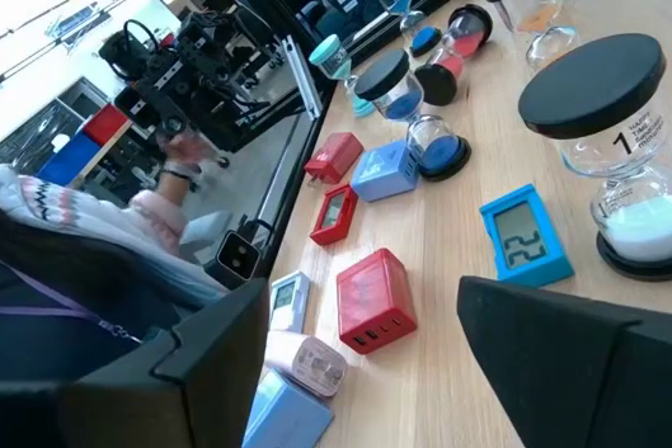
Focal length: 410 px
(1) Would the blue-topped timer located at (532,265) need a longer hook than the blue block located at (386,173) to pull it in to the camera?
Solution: no
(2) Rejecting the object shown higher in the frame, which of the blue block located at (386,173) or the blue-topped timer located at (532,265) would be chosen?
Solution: the blue-topped timer
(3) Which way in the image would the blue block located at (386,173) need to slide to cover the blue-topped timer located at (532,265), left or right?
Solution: right
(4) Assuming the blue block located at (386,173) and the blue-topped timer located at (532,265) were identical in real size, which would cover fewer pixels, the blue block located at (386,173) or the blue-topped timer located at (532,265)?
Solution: the blue block
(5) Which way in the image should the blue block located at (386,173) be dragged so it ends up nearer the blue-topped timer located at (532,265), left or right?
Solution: right
